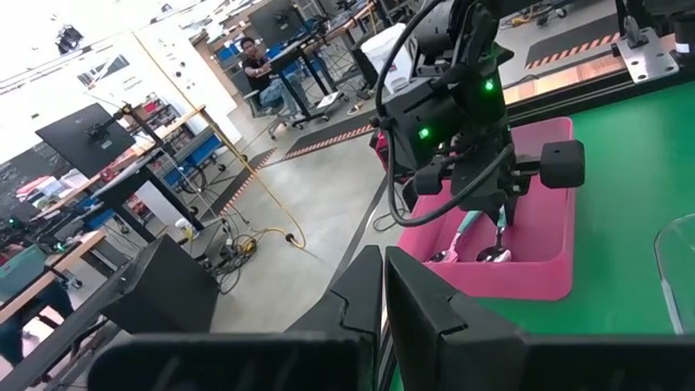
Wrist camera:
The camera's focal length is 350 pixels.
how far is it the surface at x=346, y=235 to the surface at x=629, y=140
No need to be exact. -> ~1.9 m
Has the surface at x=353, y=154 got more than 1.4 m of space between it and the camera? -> yes
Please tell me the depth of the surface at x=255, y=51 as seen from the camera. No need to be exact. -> ~4.3 m
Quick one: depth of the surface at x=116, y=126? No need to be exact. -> ~2.8 m
